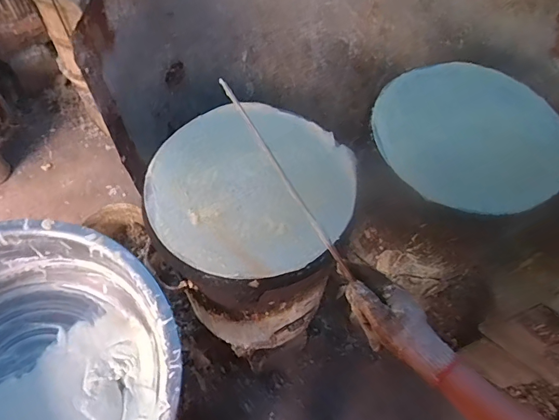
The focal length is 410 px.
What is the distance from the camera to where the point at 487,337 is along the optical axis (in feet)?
3.877

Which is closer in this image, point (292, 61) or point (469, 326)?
point (469, 326)

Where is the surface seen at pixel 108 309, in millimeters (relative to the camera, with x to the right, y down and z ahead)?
(-368, 213, 883)

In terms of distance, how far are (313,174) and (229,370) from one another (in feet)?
2.804

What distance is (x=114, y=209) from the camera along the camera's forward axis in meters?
1.383

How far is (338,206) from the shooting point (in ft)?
2.329

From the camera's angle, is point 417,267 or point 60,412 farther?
point 417,267

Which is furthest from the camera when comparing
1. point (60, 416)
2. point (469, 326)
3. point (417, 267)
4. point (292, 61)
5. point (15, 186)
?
point (15, 186)

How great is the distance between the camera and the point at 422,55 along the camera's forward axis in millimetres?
1165

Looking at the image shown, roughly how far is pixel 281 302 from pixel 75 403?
44.3cm

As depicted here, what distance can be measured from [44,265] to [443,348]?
772 millimetres

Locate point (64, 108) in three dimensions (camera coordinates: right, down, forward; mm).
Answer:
(-833, -391, 1588)

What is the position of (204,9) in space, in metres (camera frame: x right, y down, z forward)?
(-0.237, -0.635, 1.304)

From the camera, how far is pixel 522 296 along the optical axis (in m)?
1.004

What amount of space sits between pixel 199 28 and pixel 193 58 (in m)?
0.102

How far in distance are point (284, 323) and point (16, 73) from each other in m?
1.371

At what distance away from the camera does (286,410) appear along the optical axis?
1296 mm

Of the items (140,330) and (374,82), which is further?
(374,82)

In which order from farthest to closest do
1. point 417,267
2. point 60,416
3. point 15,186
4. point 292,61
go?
point 15,186
point 292,61
point 417,267
point 60,416

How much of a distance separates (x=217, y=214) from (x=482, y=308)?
2.795ft

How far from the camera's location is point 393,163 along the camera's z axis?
0.774m

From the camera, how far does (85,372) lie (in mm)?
821

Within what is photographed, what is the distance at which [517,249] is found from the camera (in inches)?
38.43
